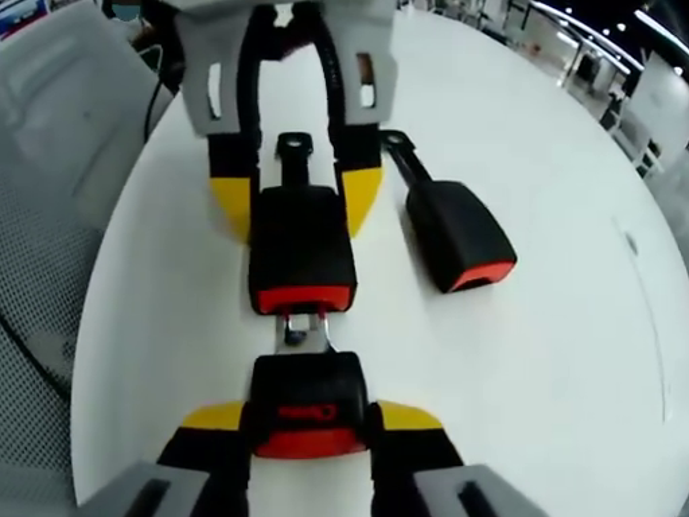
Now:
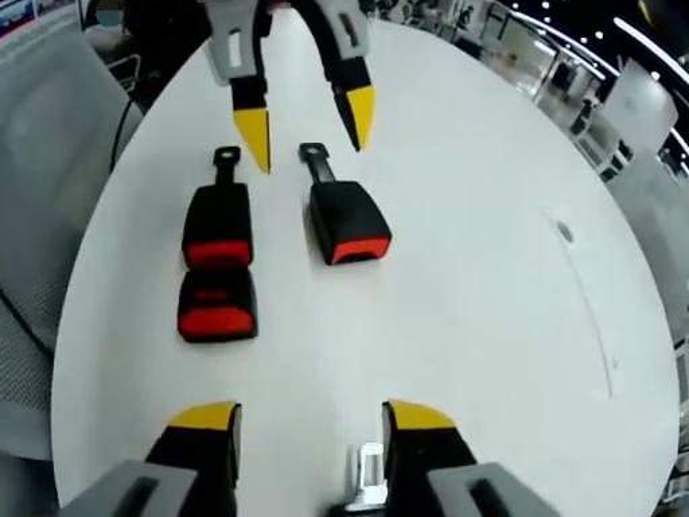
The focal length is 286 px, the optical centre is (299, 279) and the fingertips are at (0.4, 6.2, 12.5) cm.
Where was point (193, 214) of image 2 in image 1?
[260, 235]
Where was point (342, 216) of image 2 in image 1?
[463, 233]
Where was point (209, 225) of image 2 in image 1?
[288, 258]
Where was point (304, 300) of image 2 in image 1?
[421, 339]
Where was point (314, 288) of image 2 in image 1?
[429, 322]
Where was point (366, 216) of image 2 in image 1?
[489, 234]
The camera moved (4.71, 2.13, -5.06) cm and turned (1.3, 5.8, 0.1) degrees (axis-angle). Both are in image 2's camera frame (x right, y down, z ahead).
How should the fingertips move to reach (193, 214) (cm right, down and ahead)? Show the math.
In image 1: (260, 235)
Lens distortion: too large to triangulate
Depth ≈ 18.5 cm
Right of the camera ≈ -7.4 cm
Down from the camera ≈ -4.5 cm
From the fingertips = (right, down, depth) - fingertips = (-7.4, -4.5, 18.5) - (0.4, 6.2, 12.5) = (-7.8, -10.7, 6.0) cm
Between the fingers? no
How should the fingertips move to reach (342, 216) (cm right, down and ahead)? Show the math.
In image 1: (463, 233)
Lens distortion: too large to triangulate
Depth ≈ 20.2 cm
Right of the camera ≈ 3.1 cm
Down from the camera ≈ -4.6 cm
From the fingertips = (right, down, depth) - fingertips = (3.1, -4.6, 20.2) - (0.4, 6.2, 12.5) = (2.7, -10.8, 7.7) cm
Between the fingers? no
